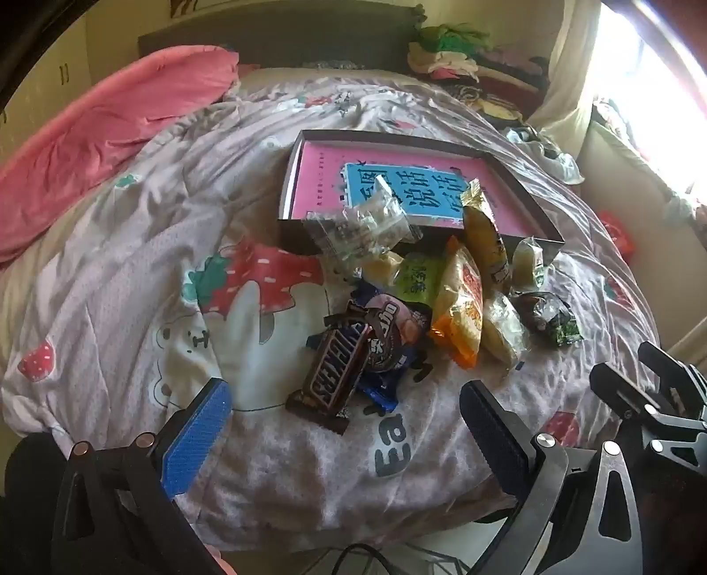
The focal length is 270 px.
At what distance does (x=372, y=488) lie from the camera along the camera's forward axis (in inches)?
5.31

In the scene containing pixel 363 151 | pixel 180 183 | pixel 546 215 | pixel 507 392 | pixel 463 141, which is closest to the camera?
pixel 507 392

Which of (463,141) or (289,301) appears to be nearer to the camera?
(289,301)

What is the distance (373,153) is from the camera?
1.075ft

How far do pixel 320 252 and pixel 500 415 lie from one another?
18.2 cm

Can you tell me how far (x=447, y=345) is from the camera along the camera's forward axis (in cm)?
15.3

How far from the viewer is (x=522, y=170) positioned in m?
0.348

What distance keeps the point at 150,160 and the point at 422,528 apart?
1.971 ft

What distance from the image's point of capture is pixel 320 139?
0.338m

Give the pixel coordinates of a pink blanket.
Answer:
(110,132)

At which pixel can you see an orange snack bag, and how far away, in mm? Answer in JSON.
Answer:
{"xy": [459, 304], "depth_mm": 150}

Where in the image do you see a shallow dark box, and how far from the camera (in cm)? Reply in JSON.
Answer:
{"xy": [290, 234], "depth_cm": 20.9}

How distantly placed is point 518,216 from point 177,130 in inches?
25.20

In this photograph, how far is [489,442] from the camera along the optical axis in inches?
2.95

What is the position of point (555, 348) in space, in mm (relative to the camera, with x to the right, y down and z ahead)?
(172, 38, 176)

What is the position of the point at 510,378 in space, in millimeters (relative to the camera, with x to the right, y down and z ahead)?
(116, 54, 166)

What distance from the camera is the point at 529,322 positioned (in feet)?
0.593

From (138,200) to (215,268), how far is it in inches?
7.65

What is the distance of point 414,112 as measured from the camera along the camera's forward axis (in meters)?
0.497

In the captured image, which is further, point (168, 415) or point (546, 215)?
point (546, 215)
